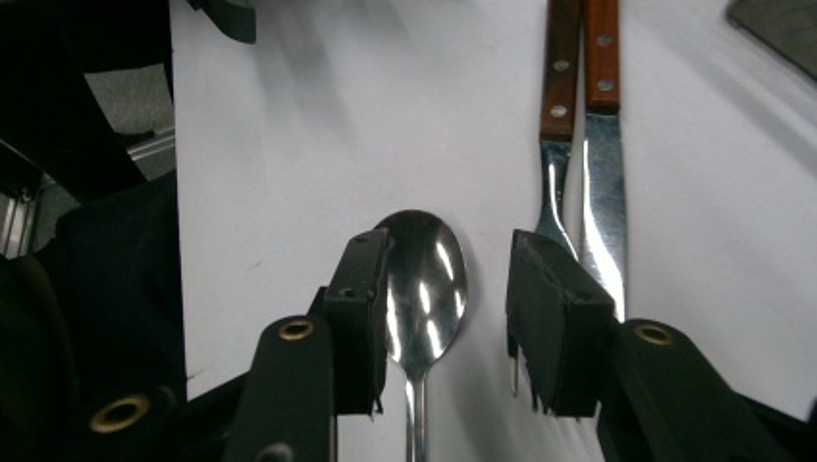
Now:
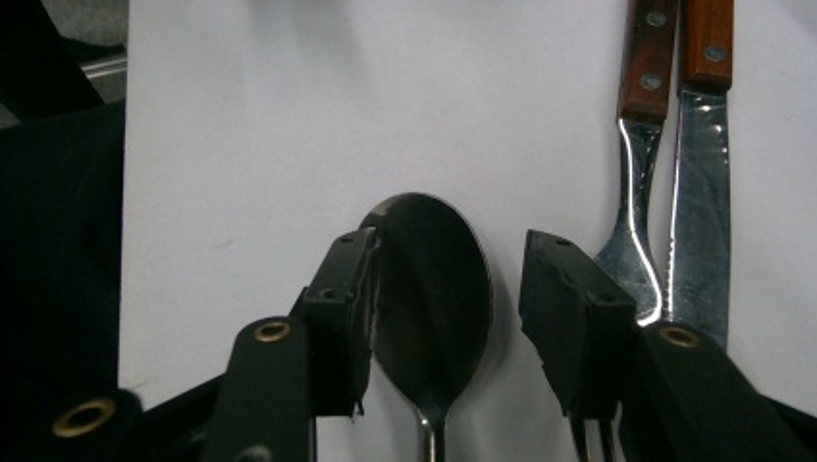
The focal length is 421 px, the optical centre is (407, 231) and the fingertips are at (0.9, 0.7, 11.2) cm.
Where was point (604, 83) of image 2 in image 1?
[529, 116]
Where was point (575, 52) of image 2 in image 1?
[506, 97]
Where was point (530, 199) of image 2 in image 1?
[480, 207]
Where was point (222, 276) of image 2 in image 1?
[256, 288]
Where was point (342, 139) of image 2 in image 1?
[336, 180]
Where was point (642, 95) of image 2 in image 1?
[553, 121]
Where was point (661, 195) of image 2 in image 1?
[574, 192]
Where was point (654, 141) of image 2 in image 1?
[565, 154]
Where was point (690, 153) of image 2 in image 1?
[595, 159]
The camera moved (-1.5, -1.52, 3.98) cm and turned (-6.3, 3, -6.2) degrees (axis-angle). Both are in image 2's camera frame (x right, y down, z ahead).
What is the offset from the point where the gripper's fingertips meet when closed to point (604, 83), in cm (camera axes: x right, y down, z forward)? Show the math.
In image 1: (529, 116)
Lens distortion: small
With the camera's turn undone = (529, 116) rotated by (6.3, -3, 6.2) degrees = (524, 80)
Disparity in x = 524 - 604 = -80 px
Pixels from centre = 524 - 407 = 117 px
Depth = (focal length · move right - pixels from centre · move ahead) / disparity = (421 · (-1.5) - 117 · 3.98) / (-80) = (-631.5 - 465.66) / (-80) = -1097.16 / (-80) = 13.7 cm
Right of the camera = (x - centre x) · depth / focal length = (604 - 407) · 13.7 / 421 = 6.4 cm
Down from the camera = (y - centre y) · depth / focal length = (83 - 231) · 13.7 / 421 = -4.8 cm
Offset = (right, down, depth) - fingertips = (6.4, -4.8, 13.7) - (0.9, 0.7, 11.2) = (5.5, -5.5, 2.5) cm
Is that point where the fingertips would close? no
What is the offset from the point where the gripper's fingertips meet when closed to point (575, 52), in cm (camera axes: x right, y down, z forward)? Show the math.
In image 1: (506, 97)
Lens distortion: small
With the camera's turn undone = (506, 97) rotated by (6.3, -3, 6.2) degrees = (503, 57)
Disparity in x = 503 - 575 = -72 px
Pixels from centre = 503 - 407 = 96 px
Depth = (focal length · move right - pixels from centre · move ahead) / disparity = (421 · (-1.5) - 96 · 3.98) / (-72) = (-631.5 - 382.08) / (-72) = -1013.58 / (-72) = 14.1 cm
Right of the camera = (x - centre x) · depth / focal length = (575 - 407) · 14.1 / 421 = 5.6 cm
Down from the camera = (y - centre y) · depth / focal length = (52 - 231) · 14.1 / 421 = -6.0 cm
Offset = (right, down, depth) - fingertips = (5.6, -6.0, 14.1) - (0.9, 0.7, 11.2) = (4.7, -6.7, 2.9) cm
Is that point where the fingertips would close? no
